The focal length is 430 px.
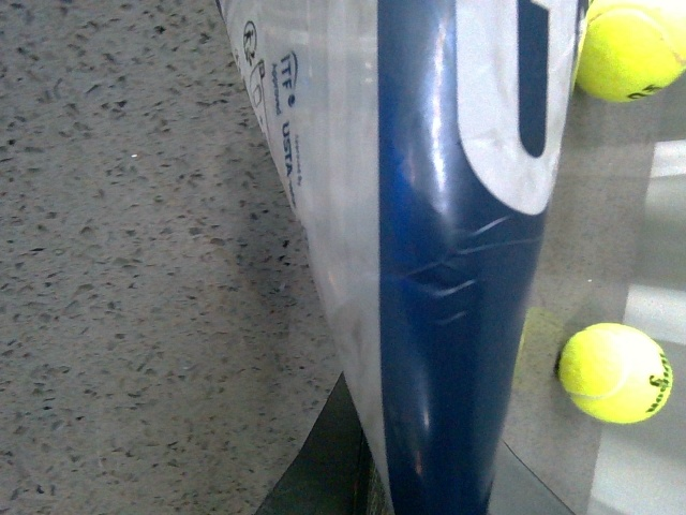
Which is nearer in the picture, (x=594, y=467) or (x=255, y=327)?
(x=255, y=327)

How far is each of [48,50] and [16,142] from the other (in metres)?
0.024

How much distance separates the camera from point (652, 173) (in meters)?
0.409

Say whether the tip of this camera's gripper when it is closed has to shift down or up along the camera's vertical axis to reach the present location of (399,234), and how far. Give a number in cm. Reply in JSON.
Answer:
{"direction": "up", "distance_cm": 2.6}

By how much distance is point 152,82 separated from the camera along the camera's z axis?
0.120m

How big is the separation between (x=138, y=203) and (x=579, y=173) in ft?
0.980

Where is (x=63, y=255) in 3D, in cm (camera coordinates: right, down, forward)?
(-7.4, -0.2, 11.2)

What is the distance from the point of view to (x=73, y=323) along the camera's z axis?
0.376ft

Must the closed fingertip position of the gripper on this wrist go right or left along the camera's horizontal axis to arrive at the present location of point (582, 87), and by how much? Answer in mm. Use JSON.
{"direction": "right", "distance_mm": 143}

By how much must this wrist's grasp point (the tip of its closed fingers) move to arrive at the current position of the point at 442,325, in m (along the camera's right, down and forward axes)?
(0.005, -0.015, -0.046)

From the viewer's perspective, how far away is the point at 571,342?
1.004 feet

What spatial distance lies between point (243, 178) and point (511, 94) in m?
0.104

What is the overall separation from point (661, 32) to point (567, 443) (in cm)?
30.1

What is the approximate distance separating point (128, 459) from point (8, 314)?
55mm

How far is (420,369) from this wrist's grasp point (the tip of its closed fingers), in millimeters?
46

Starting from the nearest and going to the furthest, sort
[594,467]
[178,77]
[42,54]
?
1. [42,54]
2. [178,77]
3. [594,467]

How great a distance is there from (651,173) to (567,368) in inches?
9.40

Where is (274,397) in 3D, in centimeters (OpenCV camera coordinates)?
(-2.6, 5.0, 15.9)

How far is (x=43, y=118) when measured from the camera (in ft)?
0.346

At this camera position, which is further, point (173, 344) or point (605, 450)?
point (605, 450)

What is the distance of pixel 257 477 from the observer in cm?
15.9

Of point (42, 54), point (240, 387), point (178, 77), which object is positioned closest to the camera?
point (42, 54)

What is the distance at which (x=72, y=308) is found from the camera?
11.4cm

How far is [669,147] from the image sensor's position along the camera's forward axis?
0.408 m

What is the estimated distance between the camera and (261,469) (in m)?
0.159

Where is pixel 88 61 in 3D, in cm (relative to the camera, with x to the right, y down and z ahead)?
(-6.6, -5.2, 11.0)

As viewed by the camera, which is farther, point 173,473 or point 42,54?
point 173,473
